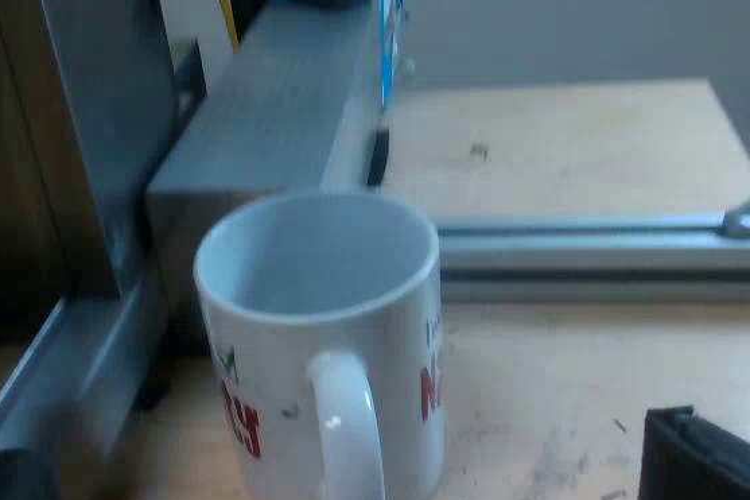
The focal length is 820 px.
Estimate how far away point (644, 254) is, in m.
0.377
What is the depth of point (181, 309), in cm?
38.2
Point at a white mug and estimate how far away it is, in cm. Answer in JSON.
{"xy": [317, 283], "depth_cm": 31.8}
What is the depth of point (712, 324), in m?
0.375
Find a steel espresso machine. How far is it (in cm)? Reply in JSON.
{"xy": [66, 162], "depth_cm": 30.9}
